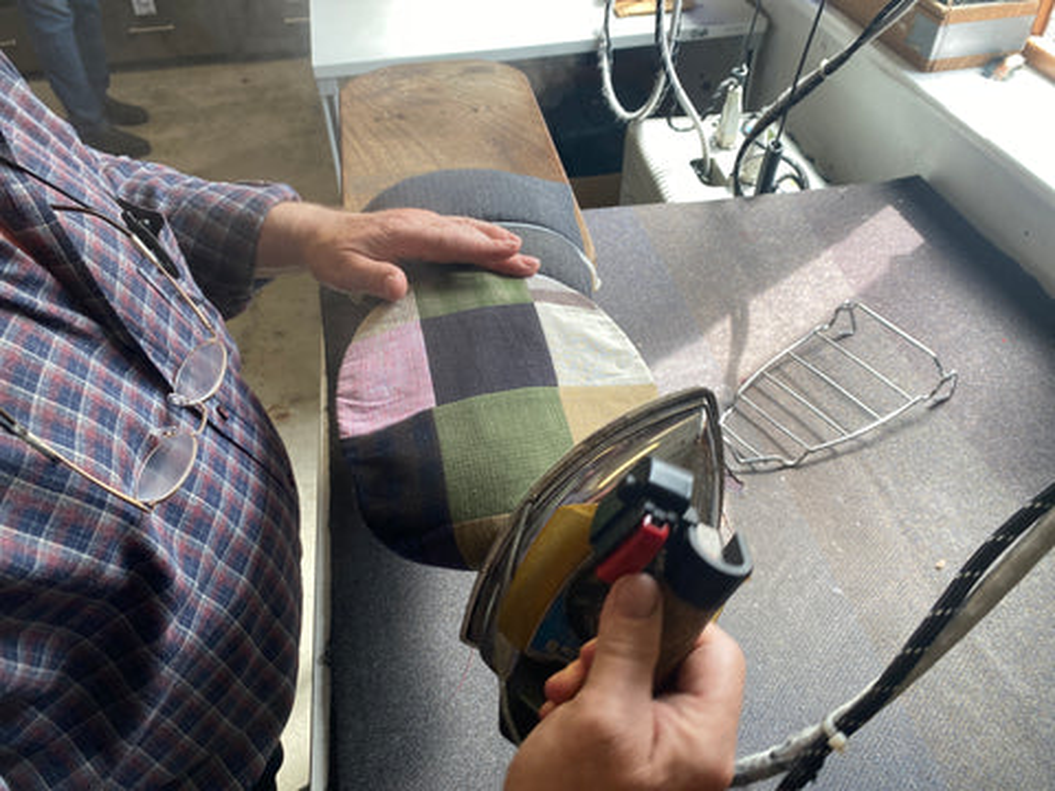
The linen patchwork fabric at (473, 403) — how wide is it in reality?
(1) 214 millimetres (2) 73 millimetres (3) 125 millimetres (4) 43 millimetres
=> 1
The wire iron rest at (829, 392) vs the linen patchwork fabric at (473, 403), which is nearer the lens?
(1) the linen patchwork fabric (2) the wire iron rest
=> 1
